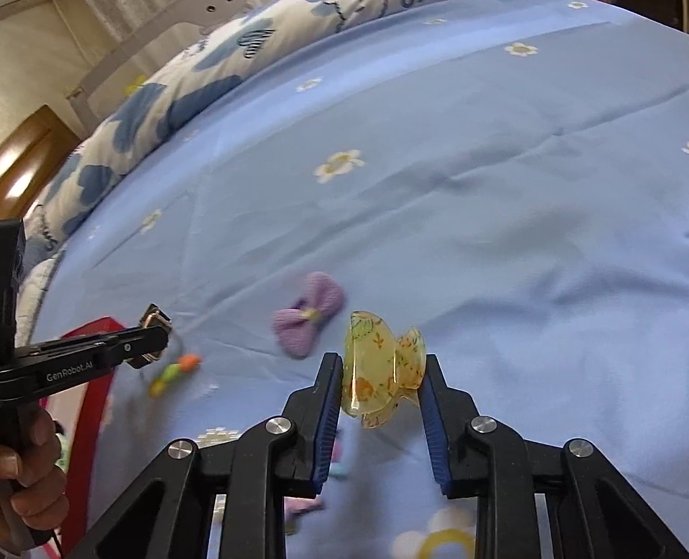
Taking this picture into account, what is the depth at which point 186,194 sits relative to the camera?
43.2 centimetres

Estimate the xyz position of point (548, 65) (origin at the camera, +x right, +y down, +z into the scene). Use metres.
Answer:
(0.232, -0.254, 0.272)

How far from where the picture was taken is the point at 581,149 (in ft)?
0.61

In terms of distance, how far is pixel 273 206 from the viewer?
0.30 m

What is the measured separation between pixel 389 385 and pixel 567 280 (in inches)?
4.36

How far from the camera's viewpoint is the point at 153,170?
631mm

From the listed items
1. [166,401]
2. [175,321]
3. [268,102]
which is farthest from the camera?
[268,102]

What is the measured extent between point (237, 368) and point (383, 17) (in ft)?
2.62

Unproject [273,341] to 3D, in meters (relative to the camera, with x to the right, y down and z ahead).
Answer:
(-0.046, 0.039, 0.207)

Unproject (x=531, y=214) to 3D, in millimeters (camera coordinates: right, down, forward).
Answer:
(112, -40, 174)

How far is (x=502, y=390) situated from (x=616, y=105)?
11.06 inches

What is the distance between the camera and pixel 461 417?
80 millimetres

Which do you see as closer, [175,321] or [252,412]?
[252,412]

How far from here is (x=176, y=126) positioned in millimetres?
729

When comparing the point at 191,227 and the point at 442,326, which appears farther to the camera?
the point at 191,227

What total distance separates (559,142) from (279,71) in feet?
2.13

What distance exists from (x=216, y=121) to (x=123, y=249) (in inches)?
13.43

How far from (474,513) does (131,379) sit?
297 millimetres

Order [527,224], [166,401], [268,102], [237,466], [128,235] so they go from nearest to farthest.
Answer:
[237,466]
[527,224]
[166,401]
[128,235]
[268,102]

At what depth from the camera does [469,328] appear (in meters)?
0.15

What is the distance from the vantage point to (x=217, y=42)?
2.303 feet

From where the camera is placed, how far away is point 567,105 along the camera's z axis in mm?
220

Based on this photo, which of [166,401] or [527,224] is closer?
[527,224]
